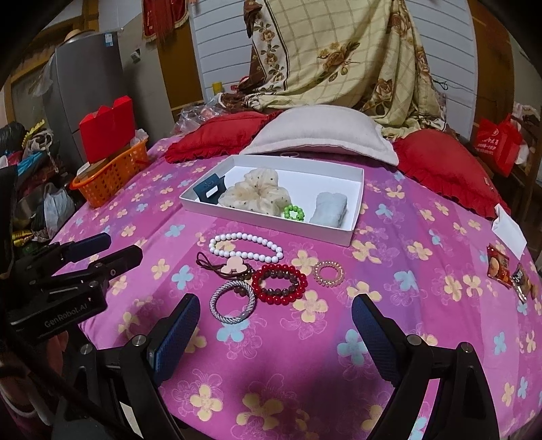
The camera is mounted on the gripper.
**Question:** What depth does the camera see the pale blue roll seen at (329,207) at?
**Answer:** 30.7 centimeters

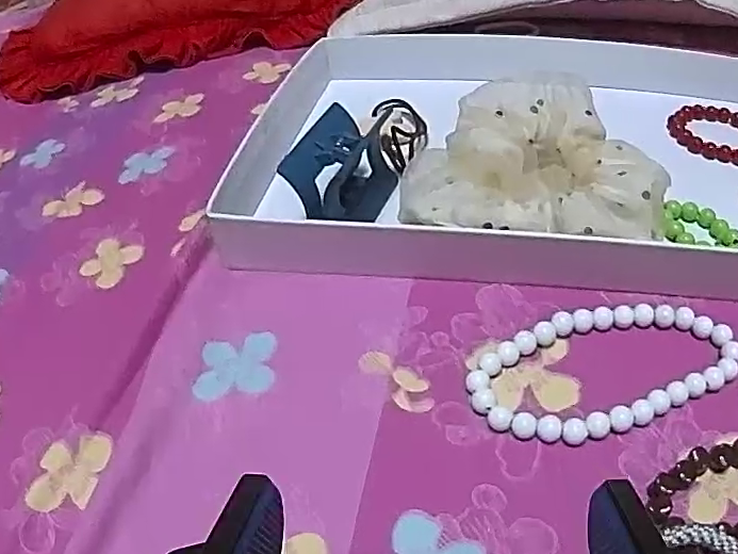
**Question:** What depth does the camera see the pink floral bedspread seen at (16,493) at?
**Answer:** 22.6 centimeters

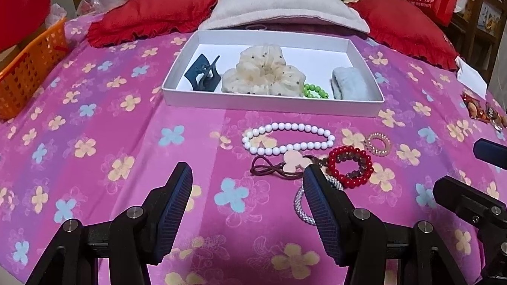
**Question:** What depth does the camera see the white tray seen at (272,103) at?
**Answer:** 32.3 centimeters

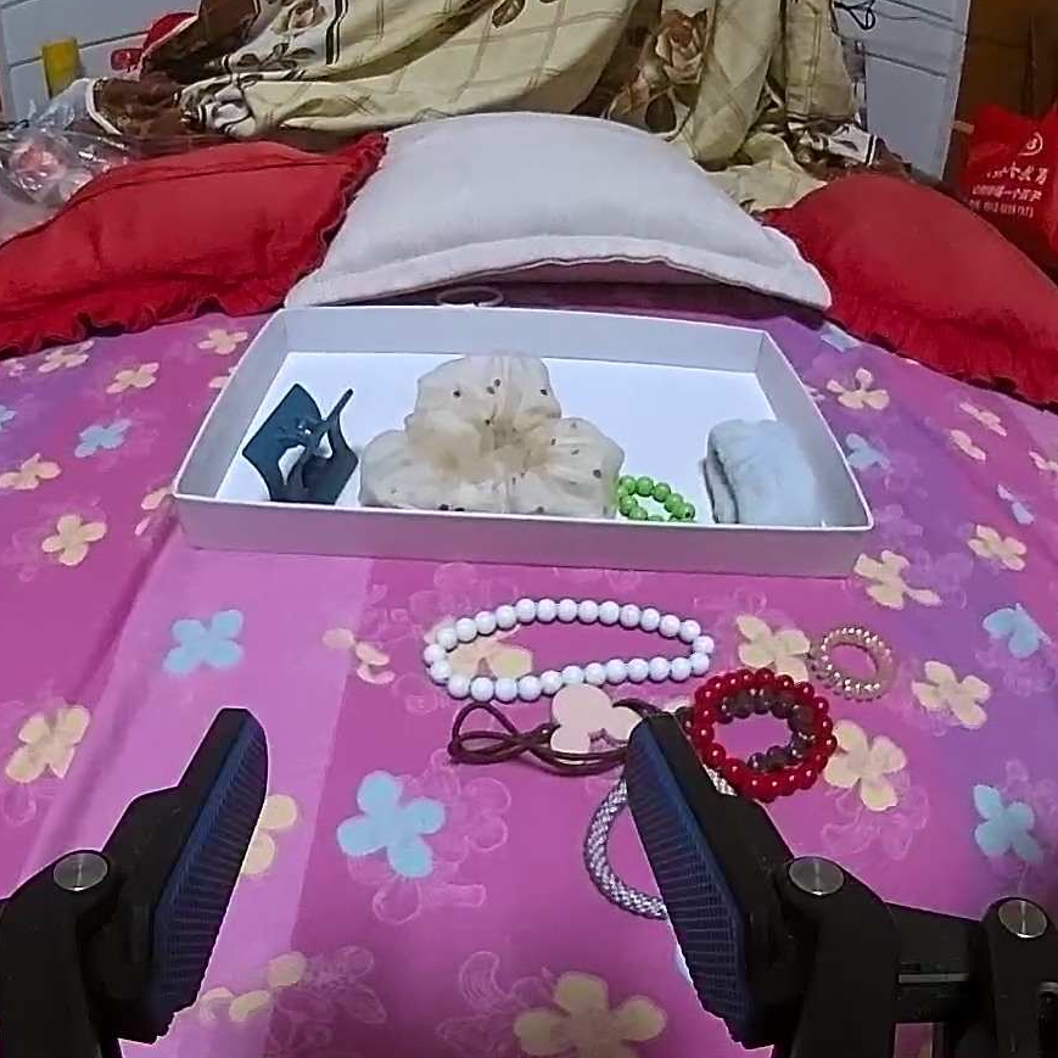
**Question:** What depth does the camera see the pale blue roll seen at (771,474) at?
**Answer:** 34.2 centimeters

